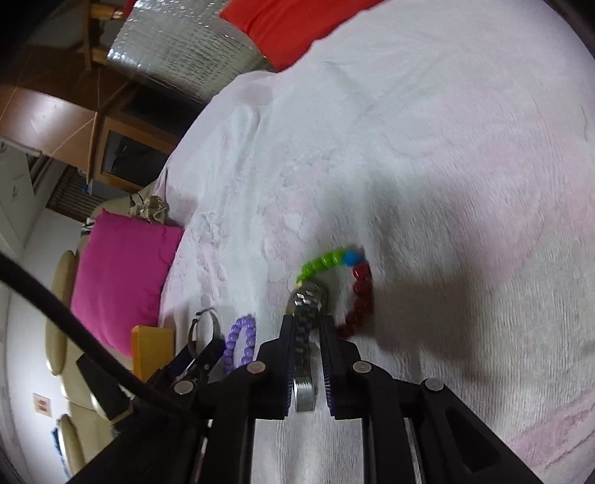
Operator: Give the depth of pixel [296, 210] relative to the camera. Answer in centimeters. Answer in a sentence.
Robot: The range from the camera to pixel [296, 210] is 18.7 centimeters.
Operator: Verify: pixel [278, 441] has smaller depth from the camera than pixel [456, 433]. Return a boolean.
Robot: False
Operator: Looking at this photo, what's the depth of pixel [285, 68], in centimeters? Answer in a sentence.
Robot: Relative to the camera, pixel [285, 68] sits at a depth of 49.3 centimeters.
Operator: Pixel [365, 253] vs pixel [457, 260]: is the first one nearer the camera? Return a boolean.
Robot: False
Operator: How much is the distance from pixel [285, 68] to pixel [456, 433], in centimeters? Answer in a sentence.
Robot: From pixel [285, 68] to pixel [456, 433] it is 68.9 centimeters.
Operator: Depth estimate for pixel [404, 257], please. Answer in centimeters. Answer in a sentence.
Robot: Relative to the camera, pixel [404, 257] sits at a depth of 11.2 centimeters.
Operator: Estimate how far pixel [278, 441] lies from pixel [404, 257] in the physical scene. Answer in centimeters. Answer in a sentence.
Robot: The straight-line distance between pixel [404, 257] and pixel [278, 441] is 15.7 centimeters.
